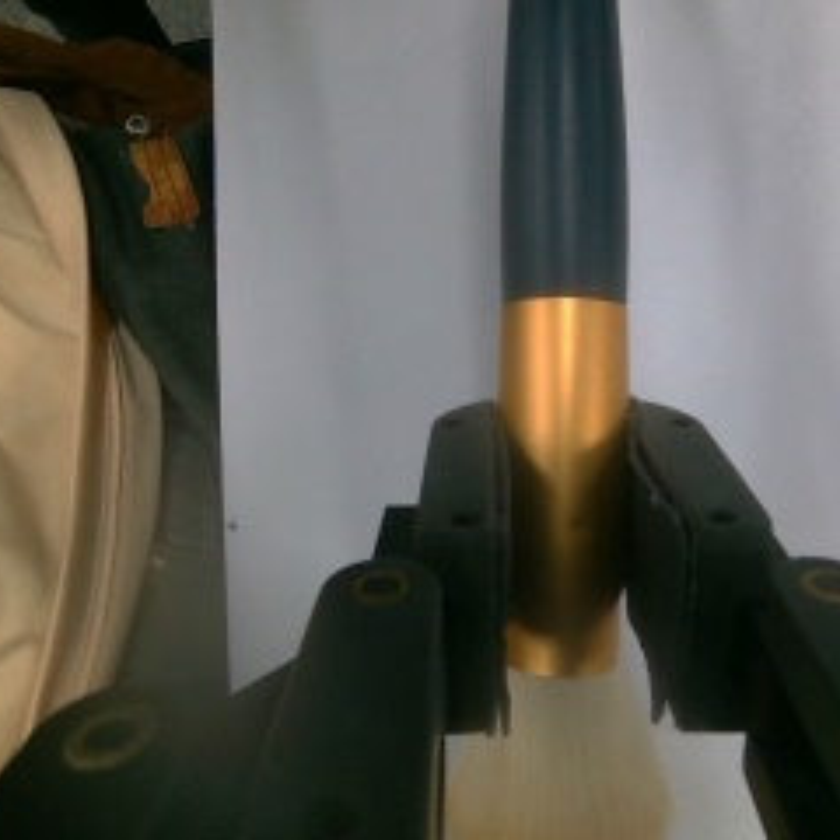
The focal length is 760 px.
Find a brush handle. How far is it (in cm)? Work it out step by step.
Position in the image: (561, 71)
Opposite edges: (505, 152), (624, 152)
Apparent span = 624 - 505 = 119 px
Actual span ~ 1.3 cm
Distance from the camera = focal length * actual span / apparent span = 760 * 1.3 / 119 = 8.3 cm
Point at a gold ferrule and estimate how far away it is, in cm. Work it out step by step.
Position in the image: (561, 365)
Opposite edges: (565, 299), (565, 673)
Apparent span = 673 - 299 = 374 px
Actual span ~ 4.1 cm
Distance from the camera = focal length * actual span / apparent span = 760 * 4.1 / 374 = 8.3 cm
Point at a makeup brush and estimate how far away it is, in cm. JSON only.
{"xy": [561, 778], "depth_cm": 15.3}
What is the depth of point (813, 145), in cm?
16.1
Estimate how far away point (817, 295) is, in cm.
15.8
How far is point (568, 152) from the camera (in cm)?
8.2
